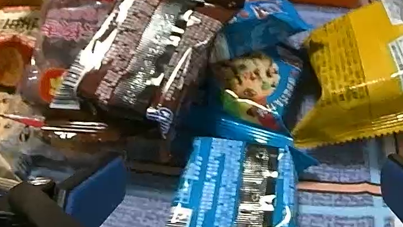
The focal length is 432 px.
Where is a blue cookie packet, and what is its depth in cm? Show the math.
Position in the image: (234, 212)
Opposite edges: (172, 202), (296, 201)
Size in the image = √((296 − 172)² + (202 − 201)²) = 124 px
True size ≈ 5.3 cm
Distance = focal length × true size / size in the image = 432 × 5.3 / 124 = 18.5 cm
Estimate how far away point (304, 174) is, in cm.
21.4
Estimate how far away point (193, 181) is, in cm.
18.2
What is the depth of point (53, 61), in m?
0.198
